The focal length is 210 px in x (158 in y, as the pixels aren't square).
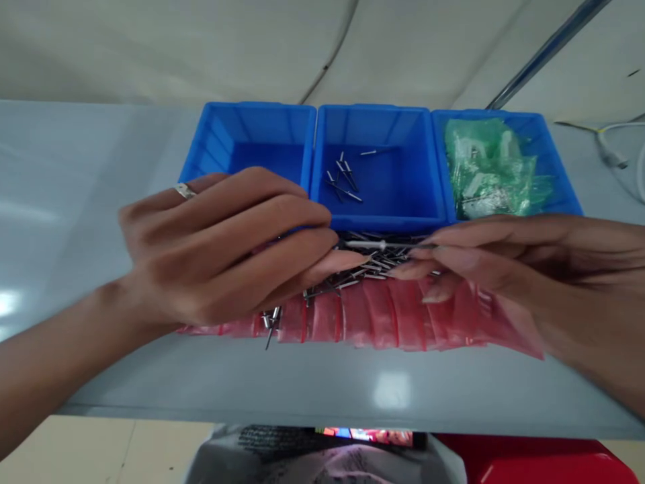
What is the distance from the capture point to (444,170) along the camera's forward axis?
0.534 feet

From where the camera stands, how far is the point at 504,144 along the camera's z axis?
16.7 centimetres

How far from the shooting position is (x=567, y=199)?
0.157 metres

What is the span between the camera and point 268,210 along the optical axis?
3.10 inches

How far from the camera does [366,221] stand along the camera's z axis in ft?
0.484

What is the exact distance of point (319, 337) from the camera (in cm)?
15.1

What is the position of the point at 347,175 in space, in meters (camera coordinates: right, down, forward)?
(0.026, -0.089, 0.211)

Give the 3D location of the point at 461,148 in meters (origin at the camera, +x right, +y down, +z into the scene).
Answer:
(0.110, -0.098, 0.166)

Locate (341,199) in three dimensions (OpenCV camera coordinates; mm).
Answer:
(18, -54, 204)

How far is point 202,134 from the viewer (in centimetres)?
17.3

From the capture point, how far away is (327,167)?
0.212m

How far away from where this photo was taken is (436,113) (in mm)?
182
